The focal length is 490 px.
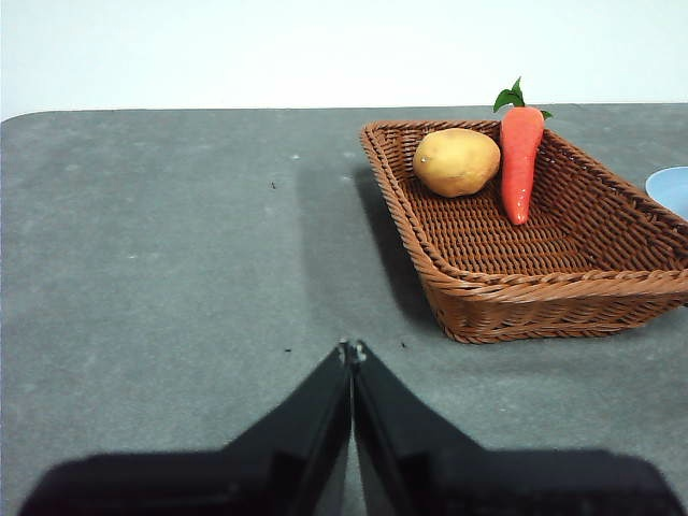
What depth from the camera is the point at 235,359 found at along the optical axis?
294 mm

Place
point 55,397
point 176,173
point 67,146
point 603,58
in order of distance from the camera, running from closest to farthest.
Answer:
point 55,397, point 176,173, point 67,146, point 603,58

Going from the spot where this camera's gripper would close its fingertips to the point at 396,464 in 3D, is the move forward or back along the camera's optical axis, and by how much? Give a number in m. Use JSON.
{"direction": "back", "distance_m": 0.050}

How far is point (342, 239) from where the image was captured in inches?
16.42

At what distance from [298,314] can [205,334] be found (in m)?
0.06

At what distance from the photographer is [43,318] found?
1.038ft

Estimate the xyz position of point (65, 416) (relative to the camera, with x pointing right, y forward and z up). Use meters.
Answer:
(-0.149, 0.255, -0.082)

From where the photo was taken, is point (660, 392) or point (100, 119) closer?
point (660, 392)

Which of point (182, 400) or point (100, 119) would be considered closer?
point (182, 400)

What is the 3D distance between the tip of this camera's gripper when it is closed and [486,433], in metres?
0.16

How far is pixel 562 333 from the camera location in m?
0.32

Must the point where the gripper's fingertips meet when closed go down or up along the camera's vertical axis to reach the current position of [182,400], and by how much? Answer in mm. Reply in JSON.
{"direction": "down", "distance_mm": 48}

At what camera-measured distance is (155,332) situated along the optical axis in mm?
311

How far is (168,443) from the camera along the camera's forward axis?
0.24 meters

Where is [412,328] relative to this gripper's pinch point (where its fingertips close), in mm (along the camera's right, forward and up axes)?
(39, 201, -17)

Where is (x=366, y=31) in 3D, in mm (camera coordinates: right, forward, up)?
(20, 703, 326)

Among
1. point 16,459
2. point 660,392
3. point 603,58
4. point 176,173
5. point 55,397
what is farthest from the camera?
point 603,58

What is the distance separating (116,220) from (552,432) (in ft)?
1.23

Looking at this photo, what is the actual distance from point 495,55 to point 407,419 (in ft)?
2.56

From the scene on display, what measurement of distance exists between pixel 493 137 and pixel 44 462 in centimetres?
45.6

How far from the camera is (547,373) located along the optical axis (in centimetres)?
29.5

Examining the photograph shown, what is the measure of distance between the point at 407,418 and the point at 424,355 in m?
0.22

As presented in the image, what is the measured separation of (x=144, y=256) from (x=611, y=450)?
336 millimetres

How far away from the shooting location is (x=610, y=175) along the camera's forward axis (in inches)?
15.64

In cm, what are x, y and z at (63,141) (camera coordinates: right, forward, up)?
(-34.3, 58.5, 14.0)

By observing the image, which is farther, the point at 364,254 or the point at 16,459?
the point at 364,254

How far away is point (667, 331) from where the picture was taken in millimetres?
331
